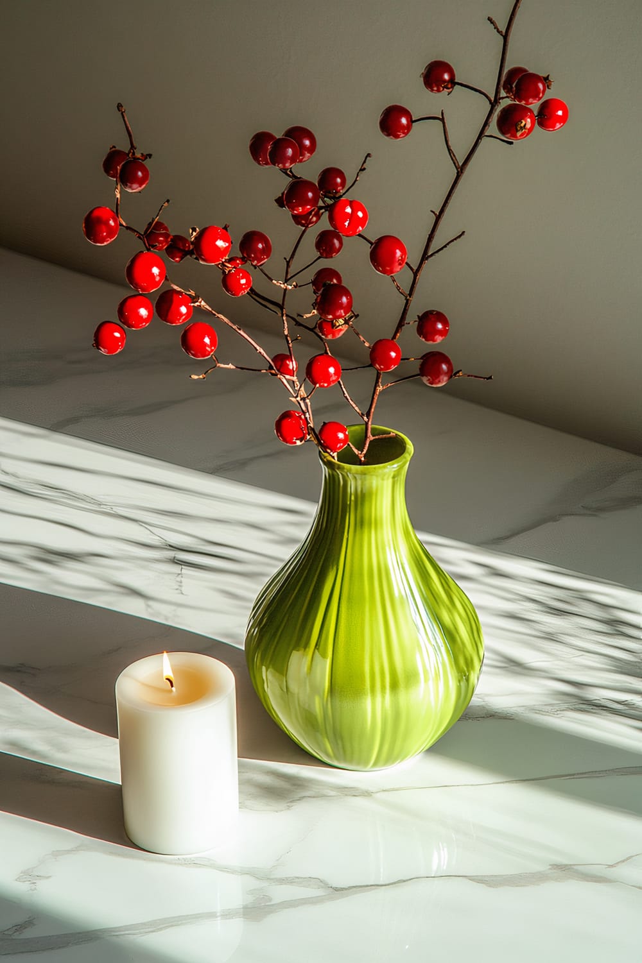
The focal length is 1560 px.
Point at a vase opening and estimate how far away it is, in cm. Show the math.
Location: (375, 448)
Endpoints: (320, 453), (411, 444)
Size in pixels = √((411 - 320)² + (453 - 444)²) = 91 px
Physical size ≈ 5.5 cm
Distance from the camera = focal length × physical size / size in pixels = 1560 × 5.5 / 91 = 94.3 cm
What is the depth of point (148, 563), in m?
1.206
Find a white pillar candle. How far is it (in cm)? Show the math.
Location: (178, 752)
Endpoints: (176, 652), (182, 854)
Size in pixels = √((182 - 176)² + (854 - 652)²) = 202 px
Physical size ≈ 11.7 cm
Distance from the camera = focal length × physical size / size in pixels = 1560 × 11.7 / 202 = 90.4 cm
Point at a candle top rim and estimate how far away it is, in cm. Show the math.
Location: (178, 661)
Endpoints: (115, 684), (234, 678)
Size in pixels = √((234 - 115)² + (684 - 678)²) = 119 px
Physical size ≈ 6.9 cm
Distance from the camera = focal length × physical size / size in pixels = 1560 × 6.9 / 119 = 90.5 cm
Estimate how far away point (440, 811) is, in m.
0.955
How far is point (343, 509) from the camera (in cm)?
91.5
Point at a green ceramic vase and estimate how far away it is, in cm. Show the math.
Location: (363, 624)
Endpoints: (361, 425), (363, 768)
Size in pixels = √((363 - 361)² + (768 - 425)²) = 343 px
Physical size ≈ 20.3 cm
Distance from the camera = focal length × physical size / size in pixels = 1560 × 20.3 / 343 = 92.3 cm
